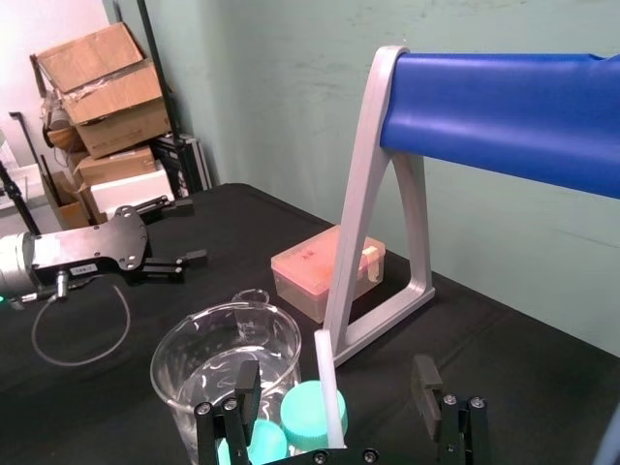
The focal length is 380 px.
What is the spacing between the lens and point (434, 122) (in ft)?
0.86

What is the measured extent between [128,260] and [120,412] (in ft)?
0.46

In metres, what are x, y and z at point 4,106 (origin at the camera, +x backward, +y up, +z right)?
(-2.009, 0.705, -1.643)

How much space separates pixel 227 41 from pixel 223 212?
0.77 meters

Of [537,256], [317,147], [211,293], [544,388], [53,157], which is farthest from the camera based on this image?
[53,157]

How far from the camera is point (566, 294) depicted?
0.64 m

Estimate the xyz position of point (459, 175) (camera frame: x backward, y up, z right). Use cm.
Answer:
(-72.1, 11.9, 27.6)

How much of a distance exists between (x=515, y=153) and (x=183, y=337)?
0.811 feet

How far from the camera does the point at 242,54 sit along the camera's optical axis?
3.811 feet

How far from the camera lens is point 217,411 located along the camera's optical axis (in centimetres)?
14.9

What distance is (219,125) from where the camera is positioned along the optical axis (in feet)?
4.86

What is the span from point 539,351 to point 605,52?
0.40 meters

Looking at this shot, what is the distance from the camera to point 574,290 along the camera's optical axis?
62.6cm

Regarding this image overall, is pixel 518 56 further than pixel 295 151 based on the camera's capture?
No

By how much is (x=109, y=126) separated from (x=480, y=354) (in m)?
1.68

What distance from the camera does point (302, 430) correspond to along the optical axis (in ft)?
0.60

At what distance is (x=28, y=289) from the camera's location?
335 mm

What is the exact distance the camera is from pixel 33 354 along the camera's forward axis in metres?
0.42

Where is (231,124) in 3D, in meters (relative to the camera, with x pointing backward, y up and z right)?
(-1.401, 0.420, -0.304)

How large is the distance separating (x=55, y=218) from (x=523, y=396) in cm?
124.2

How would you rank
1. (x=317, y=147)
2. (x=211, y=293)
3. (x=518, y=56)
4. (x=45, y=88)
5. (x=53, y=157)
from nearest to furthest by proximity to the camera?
(x=518, y=56)
(x=211, y=293)
(x=317, y=147)
(x=45, y=88)
(x=53, y=157)

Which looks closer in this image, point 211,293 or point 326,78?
point 211,293
